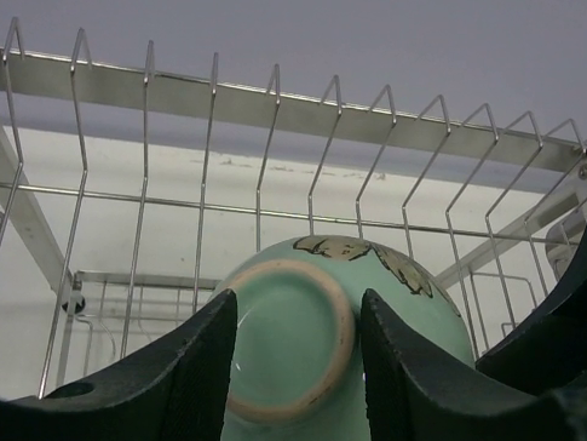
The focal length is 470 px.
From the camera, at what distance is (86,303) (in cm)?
53.5

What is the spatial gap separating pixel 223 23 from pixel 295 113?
0.301 m

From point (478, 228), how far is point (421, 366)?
0.695 metres

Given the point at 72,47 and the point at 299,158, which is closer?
the point at 72,47

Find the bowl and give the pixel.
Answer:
[289, 353]

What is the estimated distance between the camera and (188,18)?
51.4 cm

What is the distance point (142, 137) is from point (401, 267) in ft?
1.840

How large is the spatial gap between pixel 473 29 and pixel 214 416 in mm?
544

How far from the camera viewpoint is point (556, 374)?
152 mm

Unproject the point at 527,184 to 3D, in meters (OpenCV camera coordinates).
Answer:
(0.405, -0.062, 0.798)

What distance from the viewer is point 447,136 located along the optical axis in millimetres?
281

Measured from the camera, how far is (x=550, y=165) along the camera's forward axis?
0.323m

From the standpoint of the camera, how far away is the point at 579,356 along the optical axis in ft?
0.494

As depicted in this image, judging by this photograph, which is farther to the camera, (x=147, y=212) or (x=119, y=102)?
(x=147, y=212)

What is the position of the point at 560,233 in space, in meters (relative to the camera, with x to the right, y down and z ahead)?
(0.226, 0.011, 0.384)

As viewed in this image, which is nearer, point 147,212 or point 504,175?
point 147,212

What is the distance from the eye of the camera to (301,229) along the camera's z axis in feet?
2.142

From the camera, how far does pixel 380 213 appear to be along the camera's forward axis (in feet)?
2.298
